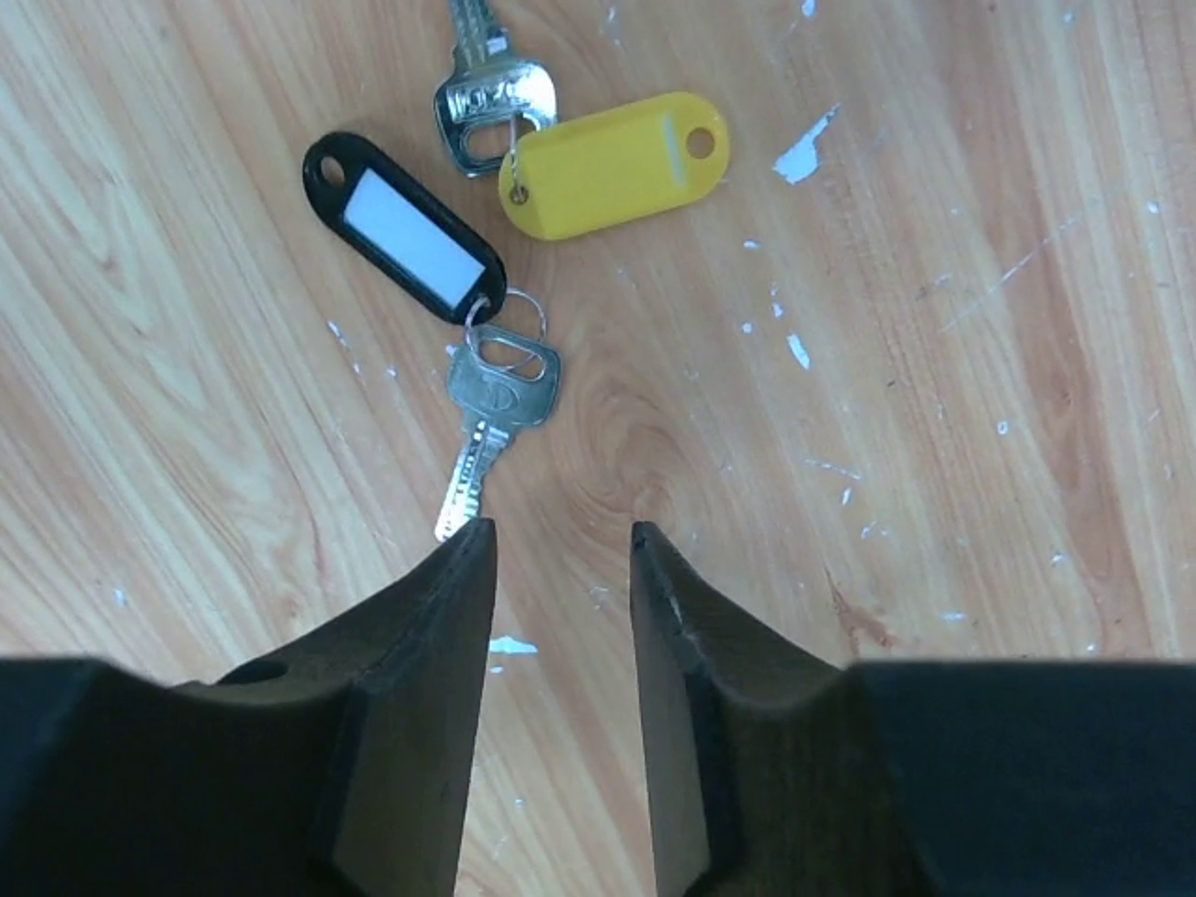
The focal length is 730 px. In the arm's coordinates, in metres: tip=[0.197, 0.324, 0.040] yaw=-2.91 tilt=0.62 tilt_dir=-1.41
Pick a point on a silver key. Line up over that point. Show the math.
Silver key: at (499, 400)
Going straight down, the gripper lands at: (560, 498)
Gap right in the image ≈ -0.013 m
Gap up in the image ≈ 0.024 m
Image right, in the arm's axes = (cos(yaw), sin(yaw)) = (cos(-2.91), sin(-2.91)) = (-0.973, -0.230)
Image up, in the arm's axes = (-sin(yaw), cos(yaw)) = (0.230, -0.973)
Move = gap right · image right + gap up · image up = -0.013 · (-0.973, -0.230) + 0.024 · (0.230, -0.973) = (0.018, -0.020) m
New position = tip + move = (0.197, 0.324) + (0.018, -0.020) = (0.215, 0.304) m
Distance to move = √(0.018² + (-0.020)²) = 0.027 m
Lined up before the move (within 0.02 m)? 0.027 ≥ 0.02, so no
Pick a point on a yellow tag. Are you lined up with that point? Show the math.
Yellow tag: at (638, 159)
Going straight down, the gripper lands at: (560, 498)
Gap right in the image ≈ 0.017 m
Gap up in the image ≈ 0.075 m
Image right, in the arm's axes = (cos(yaw), sin(yaw)) = (cos(-2.91), sin(-2.91)) = (-0.973, -0.230)
Image up, in the arm's axes = (-sin(yaw), cos(yaw)) = (0.230, -0.973)
Move = gap right · image right + gap up · image up = 0.017 · (-0.973, -0.230) + 0.075 · (0.230, -0.973) = (0.001, -0.077) m
New position = tip + move = (0.197, 0.324) + (0.001, -0.077) = (0.198, 0.247) m
Distance to move = √(0.001² + (-0.077)²) = 0.077 m
Lined up (within 0.02 m)? 0.077 ≥ 0.02, so no
